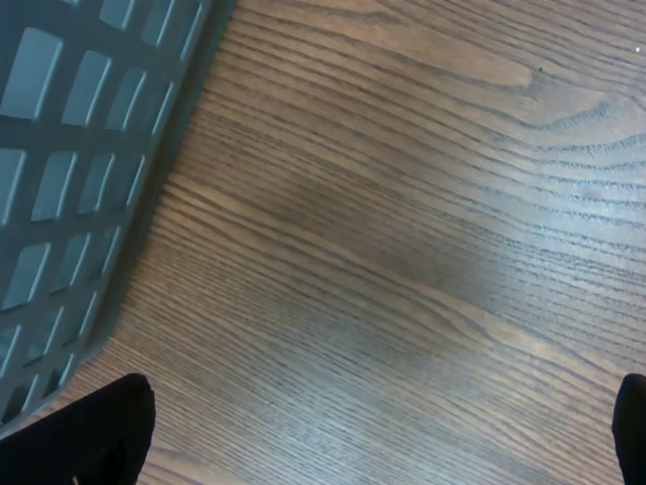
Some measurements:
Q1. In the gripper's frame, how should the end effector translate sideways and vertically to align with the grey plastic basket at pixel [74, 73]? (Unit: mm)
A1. 100 mm to the left; 60 mm up.

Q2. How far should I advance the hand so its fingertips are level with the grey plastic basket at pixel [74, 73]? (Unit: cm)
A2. About 8.2 cm.

